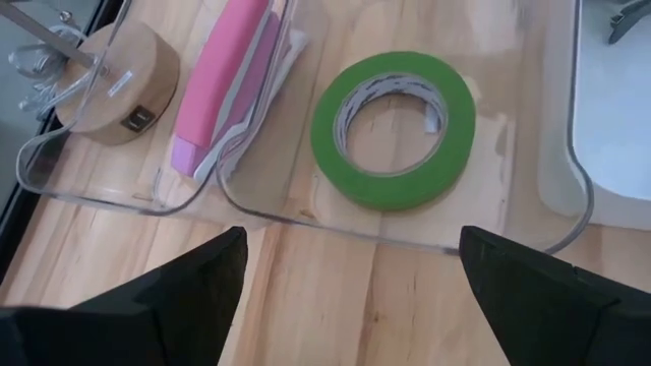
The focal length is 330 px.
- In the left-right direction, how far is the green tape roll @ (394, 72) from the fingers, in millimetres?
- 39 mm right
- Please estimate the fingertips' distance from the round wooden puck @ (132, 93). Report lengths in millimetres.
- Approximately 328 mm
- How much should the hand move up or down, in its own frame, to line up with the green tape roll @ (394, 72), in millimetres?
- 52 mm up
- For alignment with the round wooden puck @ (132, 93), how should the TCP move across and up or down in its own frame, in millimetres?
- 211 mm left, then 31 mm up
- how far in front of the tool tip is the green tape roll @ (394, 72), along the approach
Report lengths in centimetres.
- Approximately 16.5 cm
